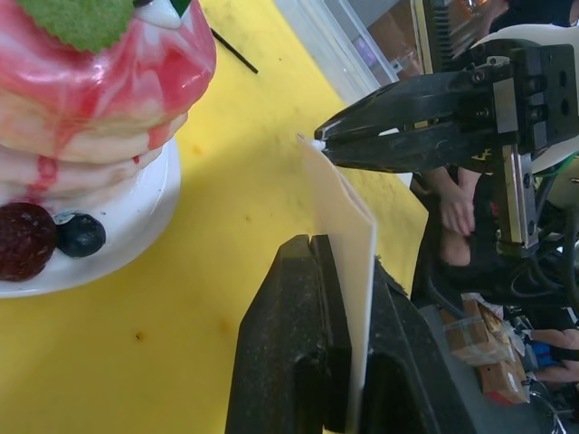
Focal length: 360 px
How much distance separates the camera from the surface at (510,36)?
A. 24.6 centimeters
B. 13.9 centimeters
B
is the surface at (541,45) closer than 8 centimeters to the camera
A. Yes
B. No
B
Check which of the surface at (443,145) and the surface at (458,70) is farther from the camera.
A. the surface at (458,70)
B. the surface at (443,145)
A
How far does the camera sit from the surface at (354,153)?
A. 23.8 centimeters
B. 11.6 centimeters
C. 5.6 centimeters
B
Which of these is closer to the viewer: the surface at (311,329) or the surface at (518,243)?
A. the surface at (518,243)
B. the surface at (311,329)
B
What's the length of the vector from the surface at (518,243) to the surface at (510,36)?
A. 8.3 centimeters
B. 15.5 centimeters
A
What's the straight distance from the surface at (541,45) over to the surface at (443,145)?
A. 24.0 centimeters
B. 8.9 centimeters
C. 5.5 centimeters
D. 14.7 centimeters
C
